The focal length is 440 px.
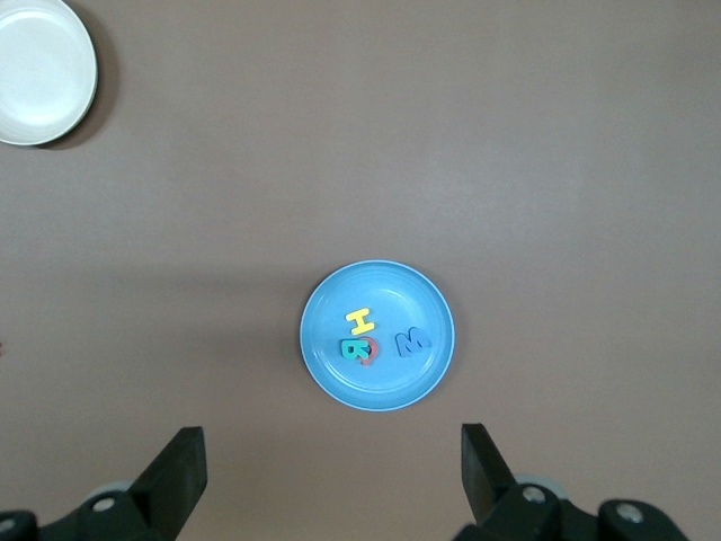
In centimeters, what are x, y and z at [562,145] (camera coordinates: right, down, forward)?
(25.2, -16.0, 54.7)

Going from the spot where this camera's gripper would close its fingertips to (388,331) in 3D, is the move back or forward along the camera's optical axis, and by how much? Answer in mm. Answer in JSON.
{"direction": "forward", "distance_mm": 410}

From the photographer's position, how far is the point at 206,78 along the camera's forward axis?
567mm

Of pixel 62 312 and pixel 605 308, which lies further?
pixel 62 312

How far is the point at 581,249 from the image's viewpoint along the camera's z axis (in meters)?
0.556

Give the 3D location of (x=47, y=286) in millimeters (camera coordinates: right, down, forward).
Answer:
(-441, 20, 604)

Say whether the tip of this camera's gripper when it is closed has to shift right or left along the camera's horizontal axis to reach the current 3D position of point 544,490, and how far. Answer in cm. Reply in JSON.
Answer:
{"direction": "right", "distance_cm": 5.5}

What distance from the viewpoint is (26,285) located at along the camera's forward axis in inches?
23.84

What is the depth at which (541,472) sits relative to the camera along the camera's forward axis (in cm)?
58.4

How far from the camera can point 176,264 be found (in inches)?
23.24

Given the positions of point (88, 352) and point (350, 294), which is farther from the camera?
point (88, 352)

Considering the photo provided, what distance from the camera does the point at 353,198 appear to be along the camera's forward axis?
1.867ft

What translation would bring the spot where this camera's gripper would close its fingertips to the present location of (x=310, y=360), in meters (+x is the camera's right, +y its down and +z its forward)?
(-0.058, 0.055, 0.405)

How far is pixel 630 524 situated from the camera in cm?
9.2

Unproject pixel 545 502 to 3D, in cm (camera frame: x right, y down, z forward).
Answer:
(4.3, 5.4, 10.1)

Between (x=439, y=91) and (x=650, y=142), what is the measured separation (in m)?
0.271

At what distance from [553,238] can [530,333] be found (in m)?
0.126

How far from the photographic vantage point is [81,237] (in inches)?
23.44

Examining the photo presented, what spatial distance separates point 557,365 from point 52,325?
695mm

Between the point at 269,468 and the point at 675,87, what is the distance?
2.375 feet

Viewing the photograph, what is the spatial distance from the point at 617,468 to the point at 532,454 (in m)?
0.114

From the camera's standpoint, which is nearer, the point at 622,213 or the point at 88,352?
the point at 622,213

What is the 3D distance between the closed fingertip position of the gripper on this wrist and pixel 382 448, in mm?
468

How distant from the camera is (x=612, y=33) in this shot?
533 millimetres

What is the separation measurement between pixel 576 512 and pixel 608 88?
0.579m
